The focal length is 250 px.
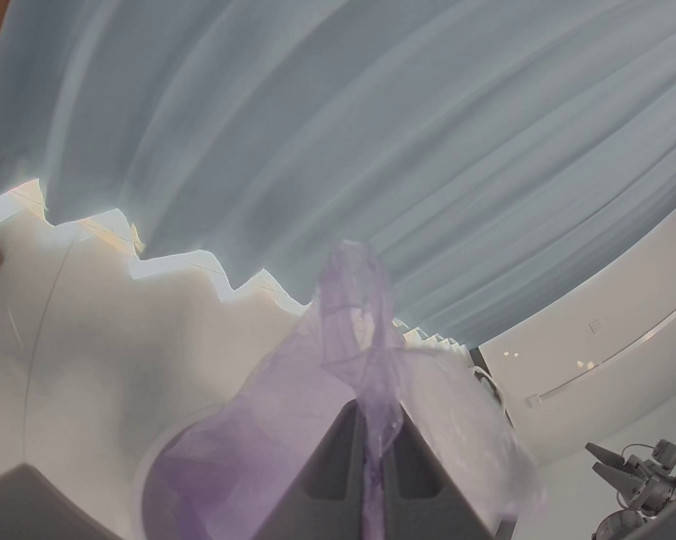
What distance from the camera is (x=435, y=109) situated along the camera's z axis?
13.42 inches

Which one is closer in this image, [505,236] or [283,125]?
[283,125]

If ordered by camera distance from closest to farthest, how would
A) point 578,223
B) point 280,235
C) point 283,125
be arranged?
point 283,125
point 280,235
point 578,223

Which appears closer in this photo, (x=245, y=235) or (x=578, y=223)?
(x=245, y=235)

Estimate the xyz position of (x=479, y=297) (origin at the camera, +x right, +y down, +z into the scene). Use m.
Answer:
(0.620, 0.122, 1.002)

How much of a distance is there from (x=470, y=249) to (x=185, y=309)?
2.725 ft

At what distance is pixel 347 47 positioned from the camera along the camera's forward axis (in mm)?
287

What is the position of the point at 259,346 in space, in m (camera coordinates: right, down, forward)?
(-0.196, 0.188, 0.600)

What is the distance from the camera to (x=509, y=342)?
5.385ft

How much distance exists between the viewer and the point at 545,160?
48.3 cm

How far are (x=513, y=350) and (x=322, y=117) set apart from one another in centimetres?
202.2

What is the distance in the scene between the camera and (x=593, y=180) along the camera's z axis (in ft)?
1.836

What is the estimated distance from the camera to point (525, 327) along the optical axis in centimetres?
158.4

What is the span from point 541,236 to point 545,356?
1.270 metres

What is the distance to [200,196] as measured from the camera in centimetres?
41.3

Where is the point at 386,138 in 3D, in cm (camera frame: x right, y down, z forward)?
(7.7, -21.7, 38.2)

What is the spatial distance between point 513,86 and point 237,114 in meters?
0.523

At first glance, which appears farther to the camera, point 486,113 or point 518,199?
point 518,199

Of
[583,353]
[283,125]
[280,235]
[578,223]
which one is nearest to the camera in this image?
[283,125]

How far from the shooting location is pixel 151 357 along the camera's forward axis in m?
0.402

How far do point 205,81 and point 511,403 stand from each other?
7.519 ft

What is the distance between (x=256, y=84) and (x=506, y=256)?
922mm

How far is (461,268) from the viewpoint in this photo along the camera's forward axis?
807 millimetres
